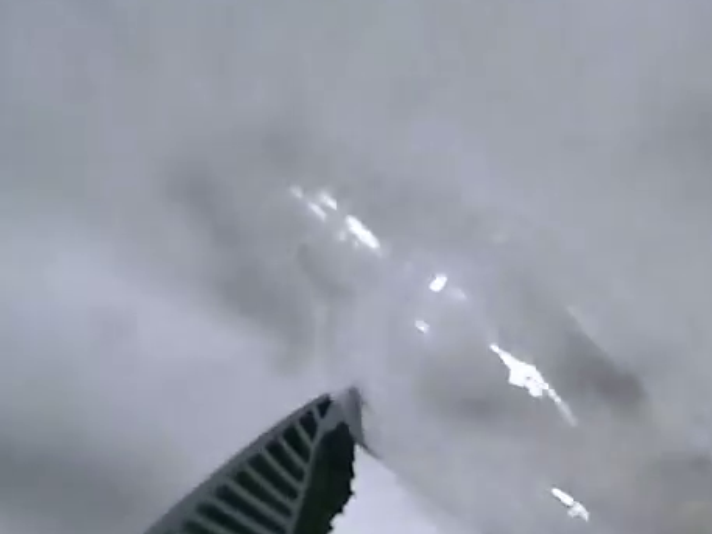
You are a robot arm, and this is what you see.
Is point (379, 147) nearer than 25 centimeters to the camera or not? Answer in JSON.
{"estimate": true}
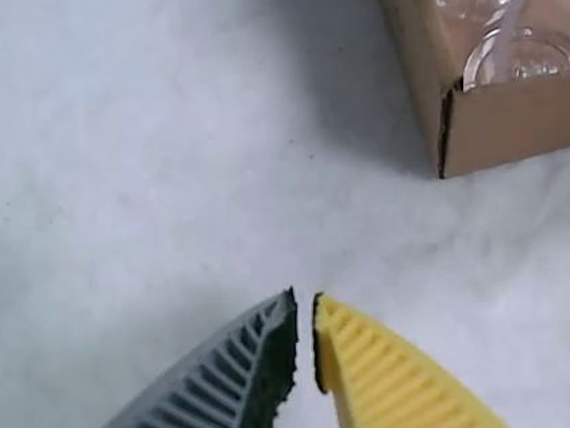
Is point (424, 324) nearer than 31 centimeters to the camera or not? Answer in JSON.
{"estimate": true}
